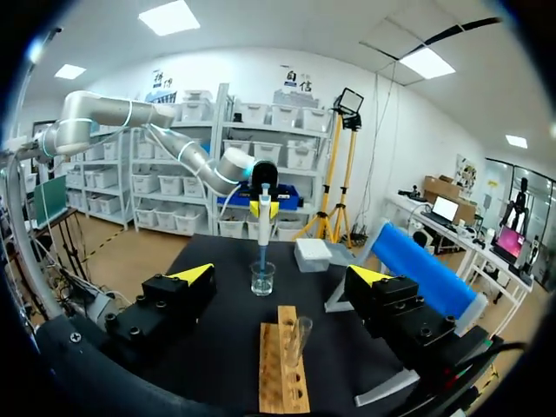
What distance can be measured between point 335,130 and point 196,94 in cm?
155.7

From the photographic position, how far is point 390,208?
100.83 inches

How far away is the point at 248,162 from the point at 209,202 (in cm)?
146.3

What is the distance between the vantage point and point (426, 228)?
7.901 feet

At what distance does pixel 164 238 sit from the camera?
6.310 ft

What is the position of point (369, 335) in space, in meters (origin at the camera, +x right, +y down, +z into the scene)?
(0.216, 0.325, 0.324)

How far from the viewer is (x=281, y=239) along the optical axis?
6.824 feet

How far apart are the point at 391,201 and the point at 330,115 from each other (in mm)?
1377

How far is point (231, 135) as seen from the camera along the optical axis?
208.0 cm

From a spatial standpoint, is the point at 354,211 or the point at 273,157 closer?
the point at 273,157

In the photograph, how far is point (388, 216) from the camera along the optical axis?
2614 mm

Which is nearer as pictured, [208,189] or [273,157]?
[273,157]

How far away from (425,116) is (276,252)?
11.337 ft

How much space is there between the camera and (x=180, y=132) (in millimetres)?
2034

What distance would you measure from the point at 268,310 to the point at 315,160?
2012 mm

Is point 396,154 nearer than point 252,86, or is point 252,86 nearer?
point 252,86

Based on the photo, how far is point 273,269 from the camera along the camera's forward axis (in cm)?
46.5

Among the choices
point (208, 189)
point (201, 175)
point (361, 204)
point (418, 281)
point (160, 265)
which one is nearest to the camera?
point (418, 281)

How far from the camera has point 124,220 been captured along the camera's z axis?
183.6 cm

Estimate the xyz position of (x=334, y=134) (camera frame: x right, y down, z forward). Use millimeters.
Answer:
(542, -707, 1726)

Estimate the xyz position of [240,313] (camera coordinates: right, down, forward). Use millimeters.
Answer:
(-103, 272, 388)

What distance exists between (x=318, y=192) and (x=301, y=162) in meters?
0.609

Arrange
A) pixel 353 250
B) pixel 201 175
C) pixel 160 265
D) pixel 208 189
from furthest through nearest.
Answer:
pixel 353 250 → pixel 208 189 → pixel 160 265 → pixel 201 175
